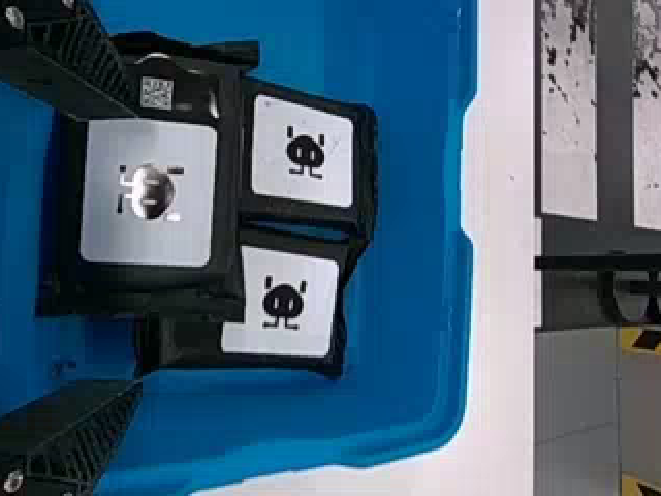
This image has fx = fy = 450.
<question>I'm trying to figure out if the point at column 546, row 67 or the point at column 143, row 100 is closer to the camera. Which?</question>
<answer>That would be the point at column 143, row 100.</answer>
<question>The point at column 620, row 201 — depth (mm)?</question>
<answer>Roughly 2129 millimeters from the viewpoint.</answer>
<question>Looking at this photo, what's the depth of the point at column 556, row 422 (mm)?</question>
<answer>The point at column 556, row 422 sits about 1786 millimeters away.</answer>
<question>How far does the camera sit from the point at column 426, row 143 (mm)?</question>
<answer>The point at column 426, row 143 sits about 281 millimeters away.</answer>
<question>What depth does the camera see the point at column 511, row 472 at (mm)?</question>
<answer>That's 393 millimeters.</answer>
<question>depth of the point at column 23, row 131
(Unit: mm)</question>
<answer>Around 175 millimeters.</answer>
